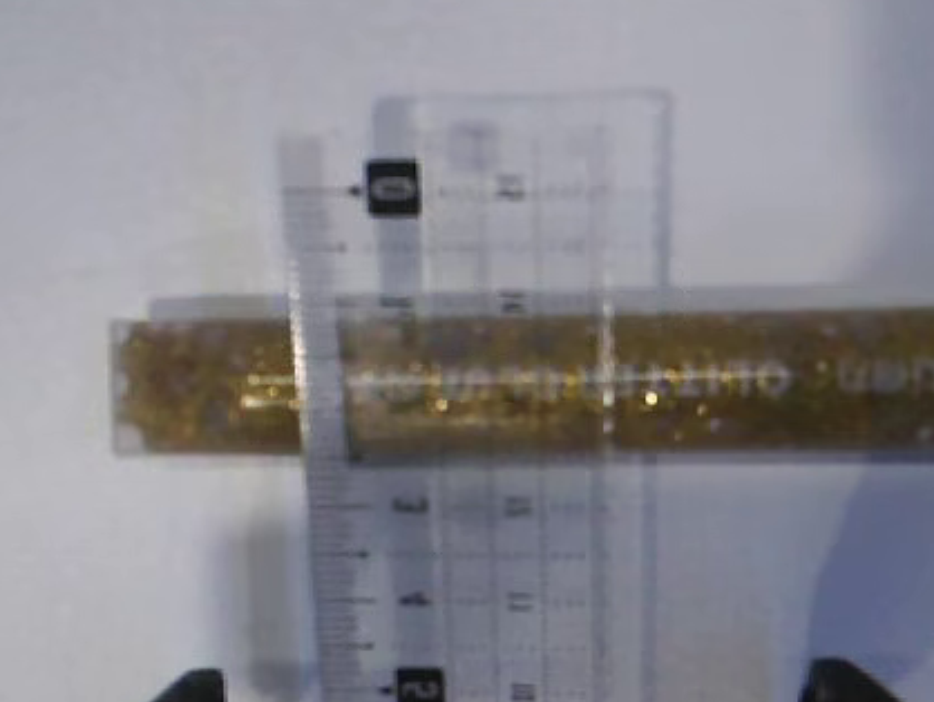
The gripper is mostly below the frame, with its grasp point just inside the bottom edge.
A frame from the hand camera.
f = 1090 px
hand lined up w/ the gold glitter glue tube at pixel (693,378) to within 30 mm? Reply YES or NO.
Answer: NO.
